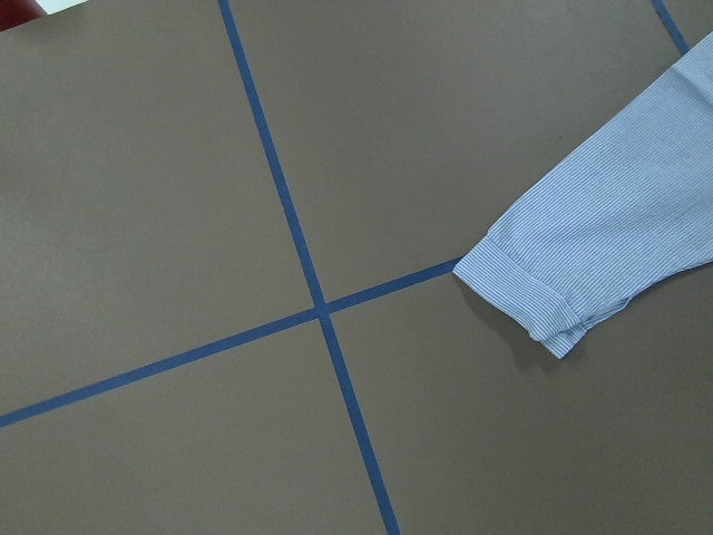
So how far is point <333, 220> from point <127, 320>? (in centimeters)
Close to 20.6 centimeters.
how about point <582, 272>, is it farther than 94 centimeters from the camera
no
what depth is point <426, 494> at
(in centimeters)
41.4 centimeters, roughly.
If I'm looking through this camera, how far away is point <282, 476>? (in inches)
Close to 16.7 inches.
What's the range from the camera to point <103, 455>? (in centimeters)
The depth is 44.0 centimeters.
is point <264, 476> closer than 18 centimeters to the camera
no
